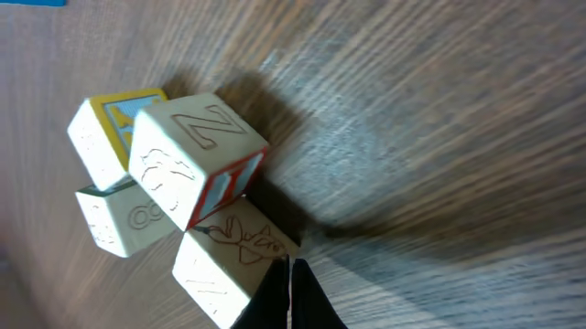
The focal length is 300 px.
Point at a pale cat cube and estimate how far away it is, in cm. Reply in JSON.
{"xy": [198, 152], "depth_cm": 8.3}
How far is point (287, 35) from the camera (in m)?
0.09
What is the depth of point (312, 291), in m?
0.07
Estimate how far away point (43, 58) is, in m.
0.18
